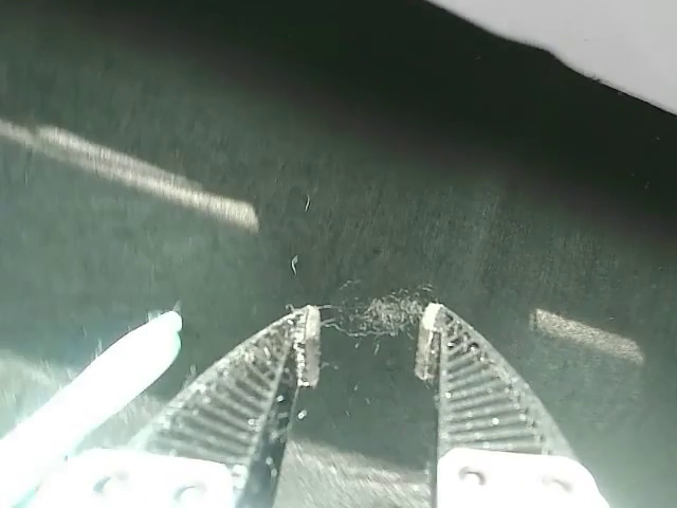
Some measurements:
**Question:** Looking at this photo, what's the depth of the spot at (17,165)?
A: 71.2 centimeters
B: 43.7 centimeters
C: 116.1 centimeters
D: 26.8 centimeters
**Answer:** D

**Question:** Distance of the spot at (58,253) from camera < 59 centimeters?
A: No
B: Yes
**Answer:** B

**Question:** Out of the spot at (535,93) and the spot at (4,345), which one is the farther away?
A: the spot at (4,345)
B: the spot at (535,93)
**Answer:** B

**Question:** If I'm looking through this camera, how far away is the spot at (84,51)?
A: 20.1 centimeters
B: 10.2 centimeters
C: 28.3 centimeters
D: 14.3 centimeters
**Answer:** C

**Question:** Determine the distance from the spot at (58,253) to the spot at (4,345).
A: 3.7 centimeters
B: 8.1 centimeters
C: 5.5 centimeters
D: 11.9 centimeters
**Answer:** C

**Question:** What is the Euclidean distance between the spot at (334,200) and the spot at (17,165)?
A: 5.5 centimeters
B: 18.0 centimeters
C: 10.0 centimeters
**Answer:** B

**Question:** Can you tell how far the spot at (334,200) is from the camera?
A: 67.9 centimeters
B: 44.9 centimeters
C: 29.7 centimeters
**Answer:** C

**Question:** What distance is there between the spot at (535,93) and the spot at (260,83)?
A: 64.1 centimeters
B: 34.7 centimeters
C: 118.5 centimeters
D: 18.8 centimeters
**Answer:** D

